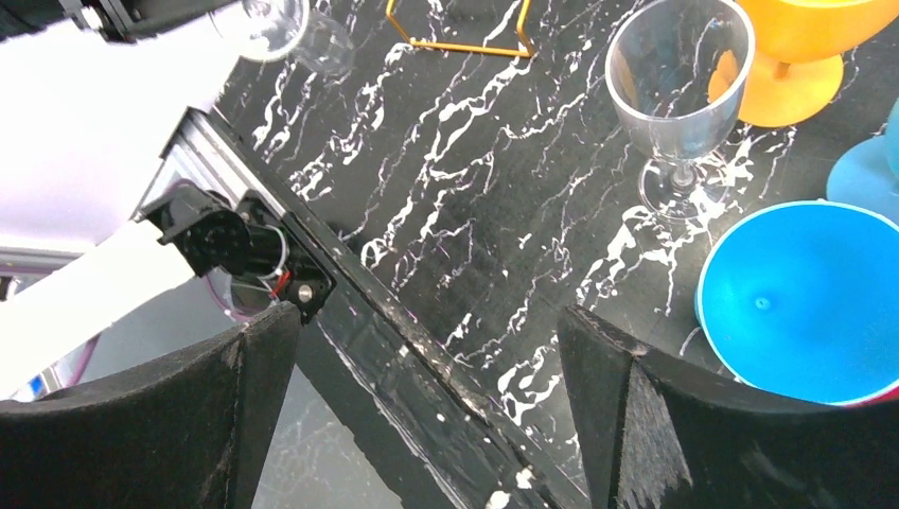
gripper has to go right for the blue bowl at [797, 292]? Yes.
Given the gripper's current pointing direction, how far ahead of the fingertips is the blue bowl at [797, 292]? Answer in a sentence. Along where the gripper points, the separation between its tips and the blue bowl at [797, 292] is 7.1 centimetres.
